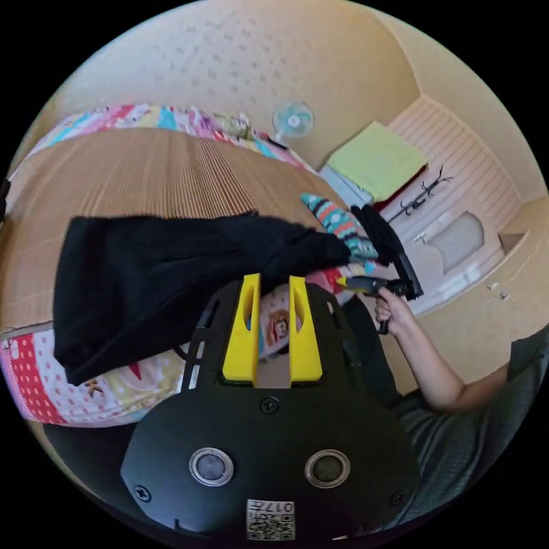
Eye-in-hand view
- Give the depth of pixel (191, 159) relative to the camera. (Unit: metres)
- Depth: 0.413 metres.
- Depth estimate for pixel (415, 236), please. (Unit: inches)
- I'd say 65.4 inches.
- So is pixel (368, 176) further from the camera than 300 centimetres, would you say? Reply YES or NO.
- NO
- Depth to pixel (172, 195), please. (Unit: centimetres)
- About 29.6 centimetres.
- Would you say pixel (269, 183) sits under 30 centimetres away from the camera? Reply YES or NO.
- NO
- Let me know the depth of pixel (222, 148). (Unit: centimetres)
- The depth is 60.0 centimetres.
